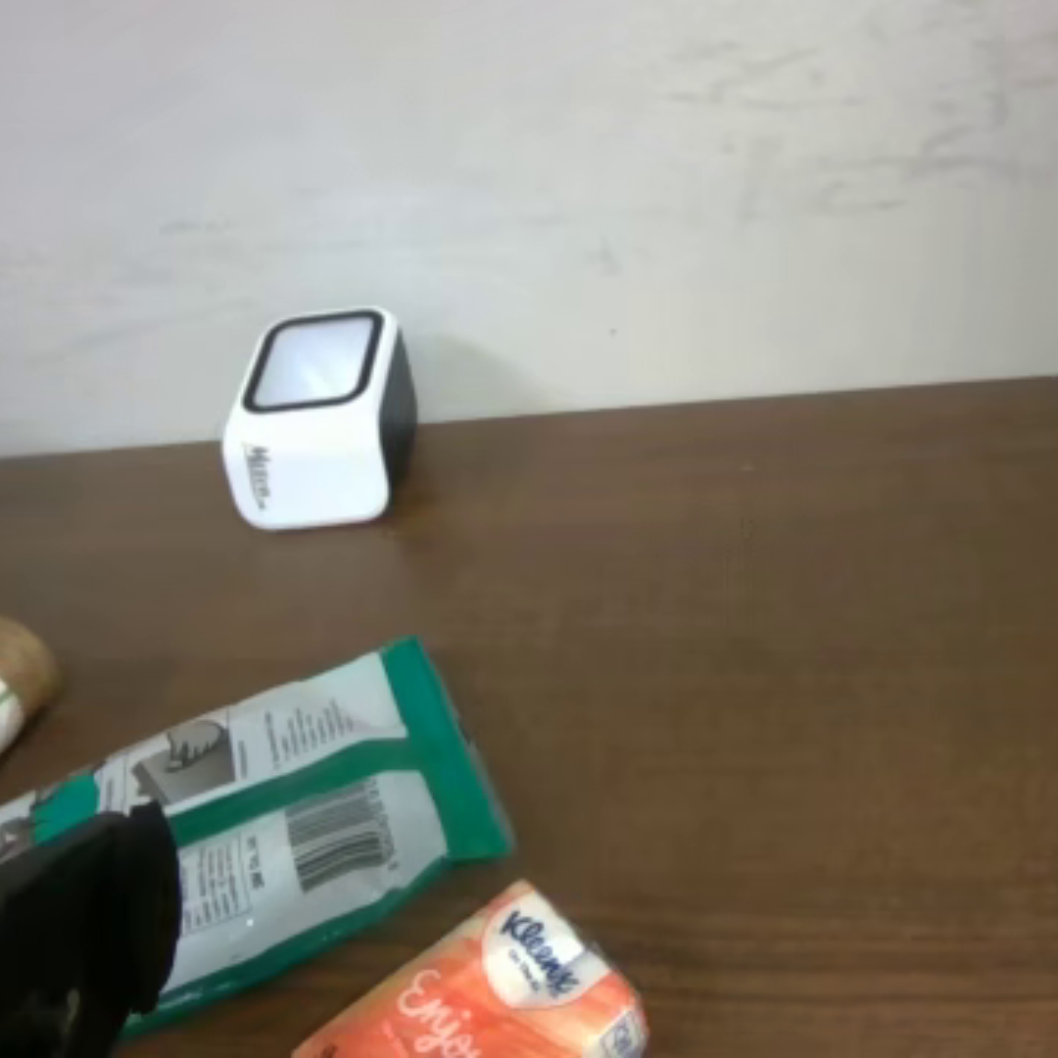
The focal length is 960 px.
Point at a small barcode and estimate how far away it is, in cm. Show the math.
Position in the image: (339, 821)
Endpoints: (292, 851), (387, 819)
Span in the image = √((387 - 292)² + (851 - 819)²) = 100 px
Actual span ≈ 3.2 cm
Distance from the camera = focal length · actual span / span in the image = 960 · 3.2 / 100 = 30.7 cm
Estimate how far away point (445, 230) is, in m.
0.59
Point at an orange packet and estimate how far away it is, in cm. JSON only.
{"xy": [559, 994], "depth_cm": 23.4}
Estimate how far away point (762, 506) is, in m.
0.49
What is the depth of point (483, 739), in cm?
36.8
